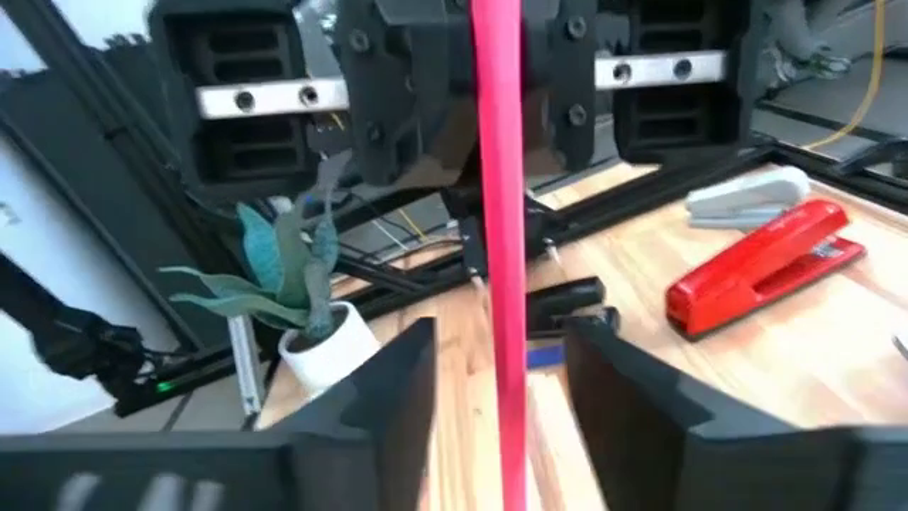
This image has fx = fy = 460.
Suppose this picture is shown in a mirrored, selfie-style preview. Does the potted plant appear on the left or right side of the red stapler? right
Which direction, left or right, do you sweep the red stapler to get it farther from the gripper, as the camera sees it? right
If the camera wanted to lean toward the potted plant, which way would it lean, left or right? left
